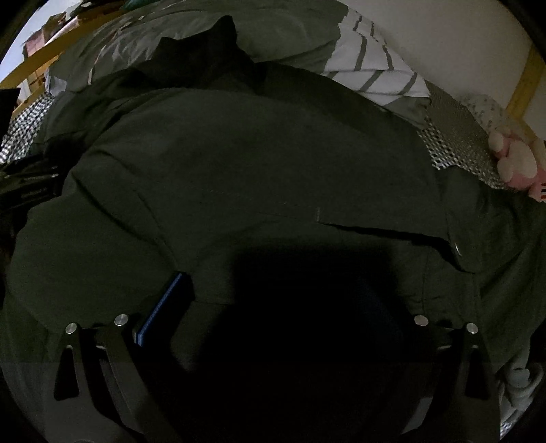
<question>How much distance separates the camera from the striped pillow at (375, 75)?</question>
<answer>24.3 centimeters</answer>
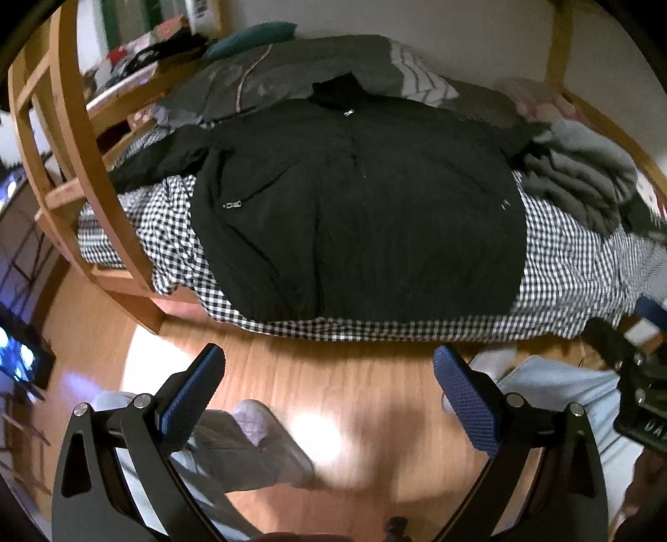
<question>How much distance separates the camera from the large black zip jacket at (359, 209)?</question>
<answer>32.8 centimeters</answer>
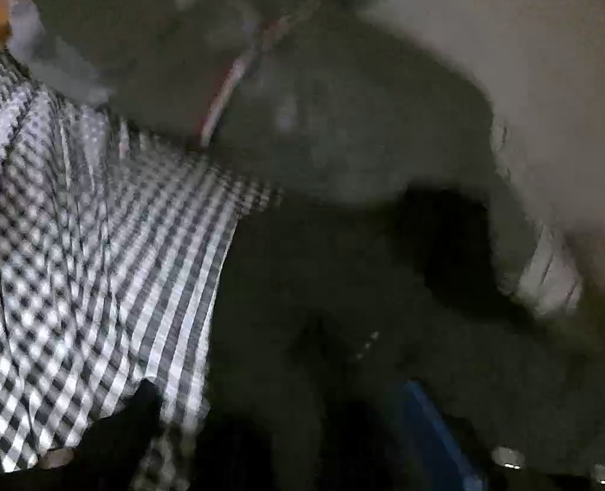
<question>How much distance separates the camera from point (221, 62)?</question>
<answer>39.6 centimeters</answer>
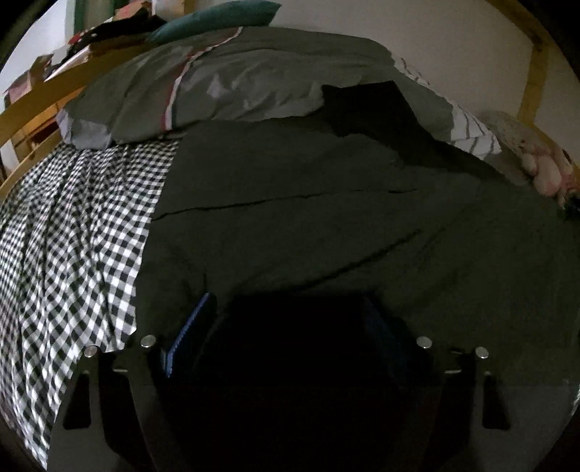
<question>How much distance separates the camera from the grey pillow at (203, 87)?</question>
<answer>27.9 centimeters</answer>
